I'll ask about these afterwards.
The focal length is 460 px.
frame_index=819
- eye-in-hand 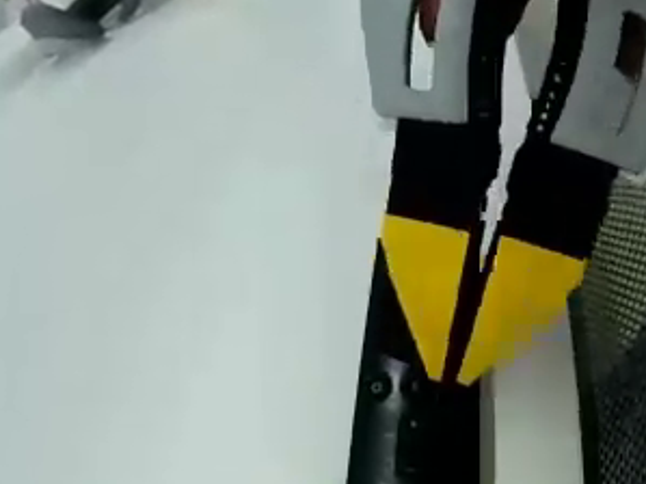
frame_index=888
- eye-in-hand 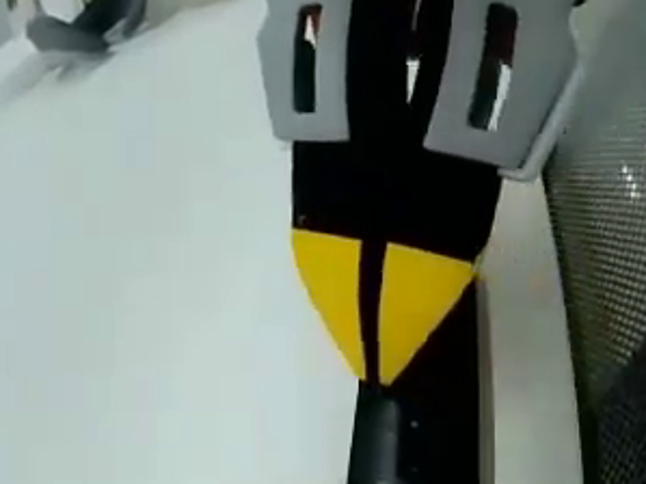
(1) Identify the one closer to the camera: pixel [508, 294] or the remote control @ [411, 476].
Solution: remote control @ [411, 476]
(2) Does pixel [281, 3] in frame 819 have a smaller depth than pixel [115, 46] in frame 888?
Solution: yes
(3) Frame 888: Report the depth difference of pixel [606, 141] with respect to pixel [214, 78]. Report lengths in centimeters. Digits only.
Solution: -17.8
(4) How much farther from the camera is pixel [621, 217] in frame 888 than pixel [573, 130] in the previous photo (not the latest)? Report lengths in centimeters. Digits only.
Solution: 7.4
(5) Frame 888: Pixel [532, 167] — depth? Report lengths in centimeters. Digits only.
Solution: 9.8
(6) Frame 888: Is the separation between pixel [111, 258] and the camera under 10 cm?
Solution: no
